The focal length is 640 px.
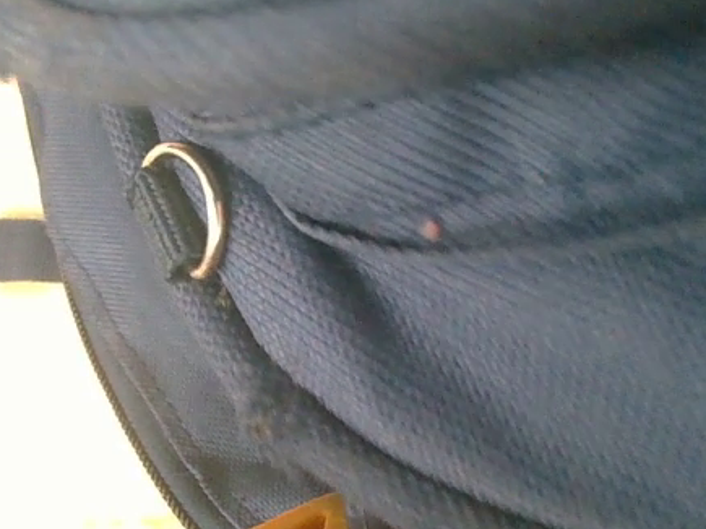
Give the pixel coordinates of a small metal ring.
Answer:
(193, 211)

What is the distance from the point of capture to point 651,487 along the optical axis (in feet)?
0.167

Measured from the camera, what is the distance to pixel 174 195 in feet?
0.251

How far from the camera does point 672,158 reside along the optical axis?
49mm

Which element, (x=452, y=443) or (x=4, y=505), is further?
(x=4, y=505)

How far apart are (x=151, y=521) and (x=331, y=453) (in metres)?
0.161

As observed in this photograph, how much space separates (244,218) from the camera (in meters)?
0.069

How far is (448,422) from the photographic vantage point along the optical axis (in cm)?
5.8

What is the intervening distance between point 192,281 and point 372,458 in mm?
30

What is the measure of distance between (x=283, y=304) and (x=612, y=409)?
3.3 cm

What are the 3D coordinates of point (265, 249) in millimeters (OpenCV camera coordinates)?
(-9, -2, 67)

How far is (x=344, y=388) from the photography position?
0.061 metres

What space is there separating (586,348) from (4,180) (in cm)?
25.4

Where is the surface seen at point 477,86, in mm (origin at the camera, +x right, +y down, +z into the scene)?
(10, -15, 53)

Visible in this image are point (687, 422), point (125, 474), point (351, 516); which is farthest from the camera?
point (125, 474)

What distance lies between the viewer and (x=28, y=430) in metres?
0.224

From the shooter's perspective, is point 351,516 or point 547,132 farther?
point 351,516

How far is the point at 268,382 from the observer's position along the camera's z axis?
2.68 inches
